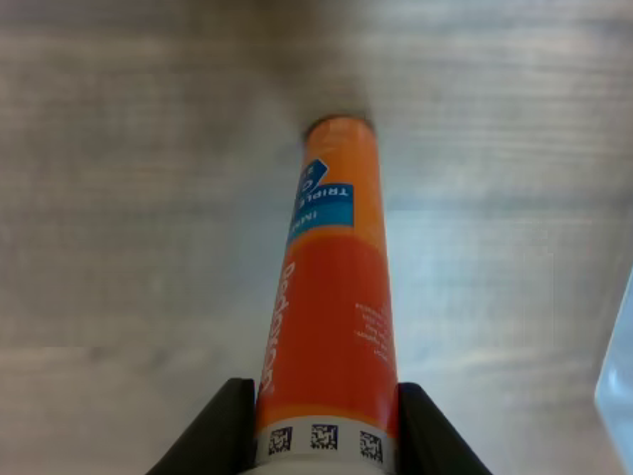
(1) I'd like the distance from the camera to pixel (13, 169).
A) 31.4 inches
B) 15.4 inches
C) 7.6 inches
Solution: C
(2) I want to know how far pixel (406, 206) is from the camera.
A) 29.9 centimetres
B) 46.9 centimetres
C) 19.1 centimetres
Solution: C
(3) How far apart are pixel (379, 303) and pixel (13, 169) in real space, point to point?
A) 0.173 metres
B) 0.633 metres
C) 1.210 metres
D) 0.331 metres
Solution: A
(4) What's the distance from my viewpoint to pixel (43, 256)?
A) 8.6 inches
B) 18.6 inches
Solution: A
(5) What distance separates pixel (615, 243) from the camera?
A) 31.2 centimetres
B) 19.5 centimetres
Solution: B
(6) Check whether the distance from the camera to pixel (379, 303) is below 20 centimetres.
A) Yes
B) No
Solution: A
